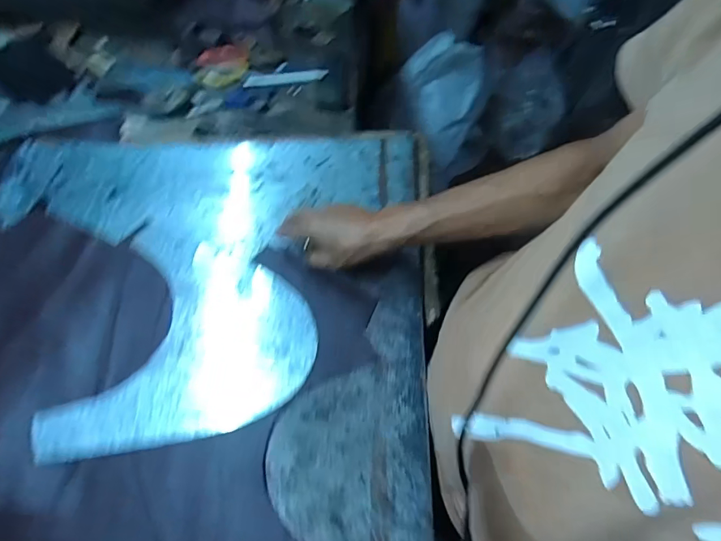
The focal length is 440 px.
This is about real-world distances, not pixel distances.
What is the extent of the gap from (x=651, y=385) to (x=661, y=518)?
0.057 m

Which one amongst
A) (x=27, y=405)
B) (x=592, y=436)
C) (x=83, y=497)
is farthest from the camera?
(x=27, y=405)

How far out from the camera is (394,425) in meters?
0.478

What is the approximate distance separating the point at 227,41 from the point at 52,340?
61.3cm

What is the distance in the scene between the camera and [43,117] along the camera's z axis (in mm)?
726

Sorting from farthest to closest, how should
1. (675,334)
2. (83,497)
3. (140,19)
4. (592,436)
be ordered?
1. (140,19)
2. (83,497)
3. (592,436)
4. (675,334)

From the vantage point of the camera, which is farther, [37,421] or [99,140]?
[99,140]

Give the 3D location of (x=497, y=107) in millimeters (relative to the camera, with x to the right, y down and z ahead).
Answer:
(504, -600, 1628)

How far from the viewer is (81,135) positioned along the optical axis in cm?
71.4

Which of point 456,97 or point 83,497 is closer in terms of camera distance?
point 83,497

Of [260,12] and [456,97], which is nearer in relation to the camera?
[260,12]

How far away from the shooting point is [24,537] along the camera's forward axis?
1.393 feet

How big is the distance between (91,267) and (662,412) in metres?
0.627

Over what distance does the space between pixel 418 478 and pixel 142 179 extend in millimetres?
563

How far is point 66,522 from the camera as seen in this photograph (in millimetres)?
431

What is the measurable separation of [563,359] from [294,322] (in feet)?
1.108

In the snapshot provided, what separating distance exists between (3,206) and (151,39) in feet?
1.478

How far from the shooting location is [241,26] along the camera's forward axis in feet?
3.215

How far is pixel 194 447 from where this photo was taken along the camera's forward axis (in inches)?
18.60

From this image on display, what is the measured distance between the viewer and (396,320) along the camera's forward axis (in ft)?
1.762

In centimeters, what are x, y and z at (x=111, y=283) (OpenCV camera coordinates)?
(-32.4, 1.7, 57.4)

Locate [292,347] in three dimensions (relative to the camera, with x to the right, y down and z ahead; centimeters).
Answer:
(-8.1, 9.2, 52.4)

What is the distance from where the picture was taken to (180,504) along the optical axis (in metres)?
0.455
